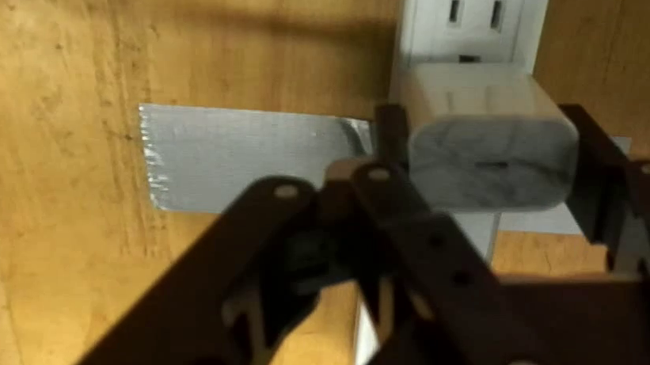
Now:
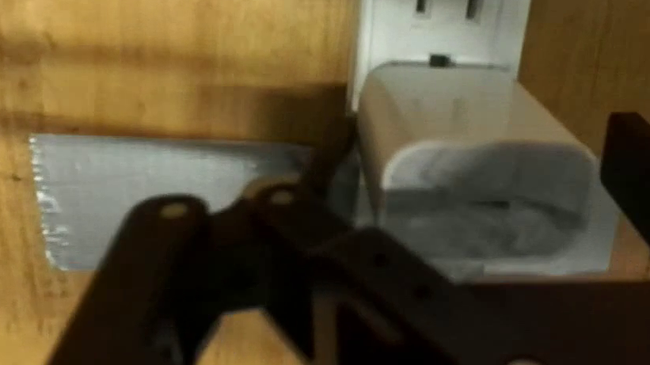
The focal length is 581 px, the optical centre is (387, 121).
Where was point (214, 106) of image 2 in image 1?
[283, 84]
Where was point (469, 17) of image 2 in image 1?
[493, 26]
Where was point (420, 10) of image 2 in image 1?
[452, 20]
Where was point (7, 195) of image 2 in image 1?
[121, 150]
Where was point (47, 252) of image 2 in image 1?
[151, 195]
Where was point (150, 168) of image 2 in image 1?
[231, 133]
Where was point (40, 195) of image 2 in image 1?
[147, 151]
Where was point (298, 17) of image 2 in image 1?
[352, 16]
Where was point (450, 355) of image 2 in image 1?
on the gripper
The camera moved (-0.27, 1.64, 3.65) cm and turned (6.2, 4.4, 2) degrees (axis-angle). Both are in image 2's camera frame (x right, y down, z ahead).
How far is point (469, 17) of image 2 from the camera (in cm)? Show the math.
Match in image 1: (493, 26)
Lens distortion: small
Without the rotation = (493, 26) rotated by (-6.2, -4.4, -2) degrees = (444, 88)
Parallax in y = 88 - 17 = 71 px
Pixels from centre = 88 - 121 = -33 px
Depth = (focal length * move down - pixels from centre * move ahead) / parallax = (581 * 1.64 - (-33) * 3.65) / 71 = (952.84 - (-120.45)) / 71 = 1073.29 / 71 = 15.1 cm
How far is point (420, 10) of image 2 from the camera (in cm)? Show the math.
Match in image 1: (452, 20)
Lens distortion: small
Without the rotation = (452, 20) rotated by (-6.2, -4.4, -2) degrees = (404, 83)
Parallax in y = 83 - 10 = 73 px
Pixels from centre = 83 - 121 = -38 px
Depth = (focal length * move down - pixels from centre * move ahead) / parallax = (581 * 1.64 - (-38) * 3.65) / 73 = (952.84 - (-138.7)) / 73 = 1091.54 / 73 = 15.0 cm
